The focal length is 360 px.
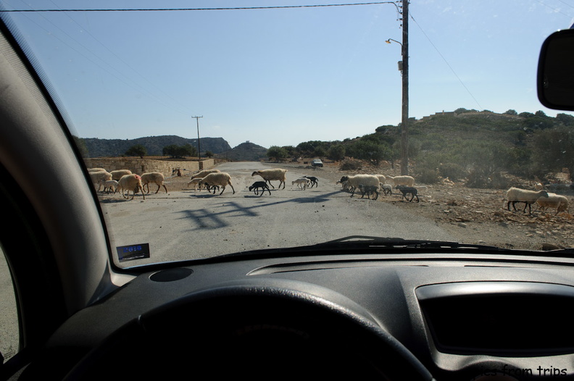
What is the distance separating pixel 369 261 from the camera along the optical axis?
9.04ft

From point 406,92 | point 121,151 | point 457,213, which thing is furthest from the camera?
point 406,92

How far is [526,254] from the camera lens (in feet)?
9.80

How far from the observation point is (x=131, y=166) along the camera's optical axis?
654 centimetres

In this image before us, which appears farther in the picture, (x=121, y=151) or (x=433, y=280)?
(x=121, y=151)

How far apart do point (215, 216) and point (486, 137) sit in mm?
7536

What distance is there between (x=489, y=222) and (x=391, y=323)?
4.97 meters

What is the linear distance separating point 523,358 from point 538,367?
0.08 meters

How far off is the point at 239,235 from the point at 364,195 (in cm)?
640

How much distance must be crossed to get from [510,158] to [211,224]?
22.3ft

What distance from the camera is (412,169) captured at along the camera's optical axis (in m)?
19.4

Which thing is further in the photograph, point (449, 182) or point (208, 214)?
point (449, 182)

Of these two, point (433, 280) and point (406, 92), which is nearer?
point (433, 280)

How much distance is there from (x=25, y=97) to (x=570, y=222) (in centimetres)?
721

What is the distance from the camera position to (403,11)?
57.7ft

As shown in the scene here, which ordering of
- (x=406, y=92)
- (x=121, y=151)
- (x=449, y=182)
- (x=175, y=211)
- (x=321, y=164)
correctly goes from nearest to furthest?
(x=121, y=151)
(x=175, y=211)
(x=449, y=182)
(x=406, y=92)
(x=321, y=164)

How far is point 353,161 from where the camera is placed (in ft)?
62.1

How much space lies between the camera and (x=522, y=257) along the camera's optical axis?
9.50 feet

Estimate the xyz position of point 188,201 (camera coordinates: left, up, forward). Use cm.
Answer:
(197, -23, 714)

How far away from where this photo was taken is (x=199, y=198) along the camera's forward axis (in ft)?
27.8

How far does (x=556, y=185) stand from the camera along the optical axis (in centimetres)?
607

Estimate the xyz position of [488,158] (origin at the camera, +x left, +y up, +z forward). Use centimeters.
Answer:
(-558, 90, 989)

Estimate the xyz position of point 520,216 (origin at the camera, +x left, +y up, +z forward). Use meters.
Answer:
(-4.13, -0.47, 6.32)
